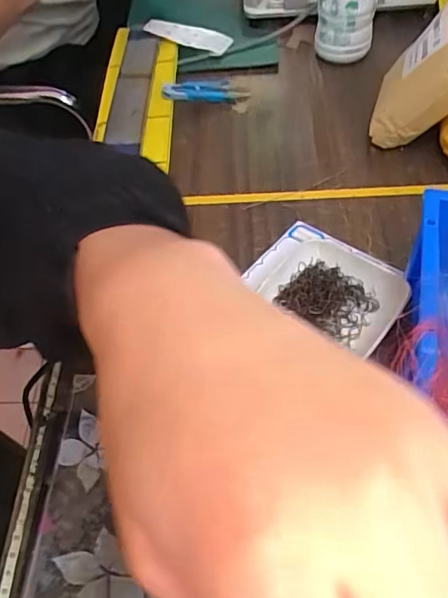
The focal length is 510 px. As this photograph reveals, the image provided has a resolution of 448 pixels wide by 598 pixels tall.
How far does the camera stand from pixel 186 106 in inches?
23.48

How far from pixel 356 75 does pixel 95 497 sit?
0.563 m

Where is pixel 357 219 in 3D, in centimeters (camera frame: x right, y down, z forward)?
(12.3, -7.2, 48.5)

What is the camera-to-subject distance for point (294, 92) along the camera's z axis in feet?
1.987

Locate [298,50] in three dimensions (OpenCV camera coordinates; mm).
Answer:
(94, -315, 675)

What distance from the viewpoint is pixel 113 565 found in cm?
30.0

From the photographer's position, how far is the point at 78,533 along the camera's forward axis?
313mm

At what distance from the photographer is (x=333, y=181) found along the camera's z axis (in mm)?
507

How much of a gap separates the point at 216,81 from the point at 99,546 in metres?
0.510

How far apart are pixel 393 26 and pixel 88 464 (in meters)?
0.669

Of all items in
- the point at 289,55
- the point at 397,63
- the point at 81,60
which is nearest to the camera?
the point at 397,63

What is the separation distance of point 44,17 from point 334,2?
0.439m

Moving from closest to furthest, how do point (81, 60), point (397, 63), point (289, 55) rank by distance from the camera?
point (397, 63), point (289, 55), point (81, 60)

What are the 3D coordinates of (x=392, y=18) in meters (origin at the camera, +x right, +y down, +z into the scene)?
(0.219, -0.364, 0.696)

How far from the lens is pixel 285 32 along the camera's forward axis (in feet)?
2.254

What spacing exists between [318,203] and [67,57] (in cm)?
50.9

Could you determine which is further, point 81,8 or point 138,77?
point 81,8

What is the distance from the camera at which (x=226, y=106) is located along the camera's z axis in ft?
1.968

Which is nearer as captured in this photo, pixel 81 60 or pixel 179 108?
pixel 179 108

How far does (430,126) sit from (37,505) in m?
0.474

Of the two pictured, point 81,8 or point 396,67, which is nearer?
point 396,67

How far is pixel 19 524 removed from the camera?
0.319 meters

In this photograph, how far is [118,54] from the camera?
0.642 m
